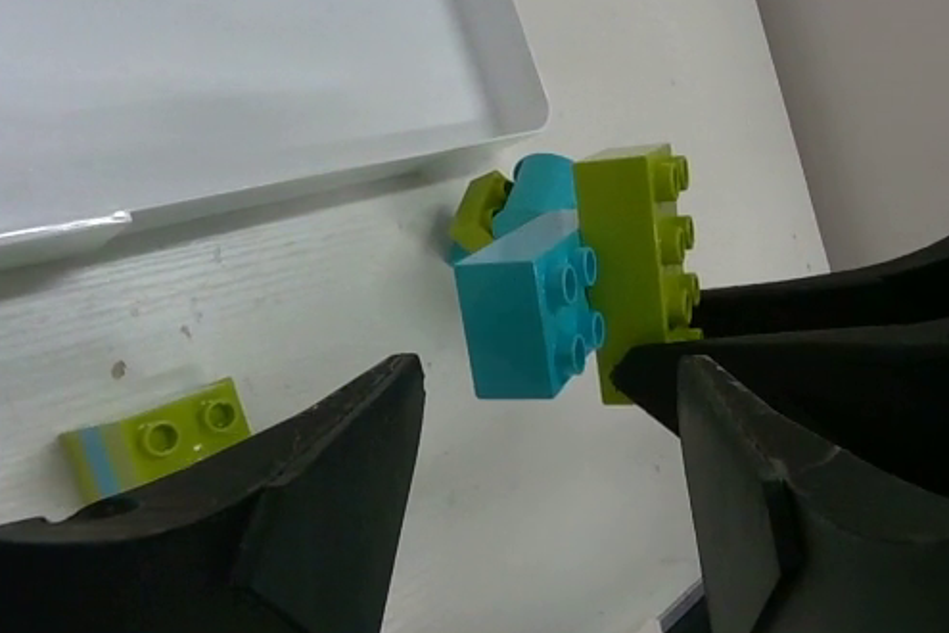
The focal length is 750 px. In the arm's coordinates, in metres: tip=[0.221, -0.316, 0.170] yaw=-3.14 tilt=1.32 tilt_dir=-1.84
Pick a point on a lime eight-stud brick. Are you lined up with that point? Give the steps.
Lime eight-stud brick: at (629, 187)
Spot straight below the gripper: (487, 385)
Gap right in the picture ≈ 0.023 m
Gap up in the picture ≈ 0.048 m
Picture right, in the arm's axes = (cos(yaw), sin(yaw)) = (cos(-3.14), sin(-3.14)) = (-1.000, -0.002)
Picture up, in the arm's axes = (-sin(yaw), cos(yaw)) = (0.002, -1.000)
Move = gap right · picture right + gap up · picture up = 0.023 · (-1.000, -0.002) + 0.048 · (0.002, -1.000) = (-0.023, -0.048) m
New position = tip + move = (0.221, -0.316) + (-0.023, -0.048) = (0.198, -0.364) m
Length of the move = √((-0.023)² + (-0.048)²) = 0.053 m
Lined up (within 0.02 m)? 0.053 ≥ 0.02, so no
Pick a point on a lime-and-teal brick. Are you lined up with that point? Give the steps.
Lime-and-teal brick: at (121, 455)
Spot straight below the gripper: (487, 385)
Gap right in the picture ≈ -0.042 m
Gap up in the picture ≈ -0.012 m
Picture right, in the arm's axes = (cos(yaw), sin(yaw)) = (cos(-3.14), sin(-3.14)) = (-1.000, -0.002)
Picture up, in the arm's axes = (-sin(yaw), cos(yaw)) = (0.002, -1.000)
Move = gap right · picture right + gap up · picture up = -0.042 · (-1.000, -0.002) + (-0.012) · (0.002, -1.000) = (0.042, 0.012) m
New position = tip + move = (0.221, -0.316) + (0.042, 0.012) = (0.263, -0.304) m
Length of the move = √(0.042² + 0.012²) = 0.044 m
Lined up (within 0.02 m)? 0.044 ≥ 0.02, so no
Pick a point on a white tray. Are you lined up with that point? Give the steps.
White tray: at (186, 58)
Spot straight below the gripper: (487, 385)
Gap right in the picture ≈ -0.035 m
Gap up in the picture ≈ 0.136 m
Picture right, in the arm's axes = (cos(yaw), sin(yaw)) = (cos(-3.14), sin(-3.14)) = (-1.000, -0.002)
Picture up, in the arm's axes = (-sin(yaw), cos(yaw)) = (0.002, -1.000)
Move = gap right · picture right + gap up · picture up = -0.035 · (-1.000, -0.002) + 0.136 · (0.002, -1.000) = (0.035, -0.136) m
New position = tip + move = (0.221, -0.316) + (0.035, -0.136) = (0.256, -0.452) m
Length of the move = √(0.035² + (-0.136)²) = 0.140 m
Lined up (within 0.02 m)? 0.140 ≥ 0.02, so no
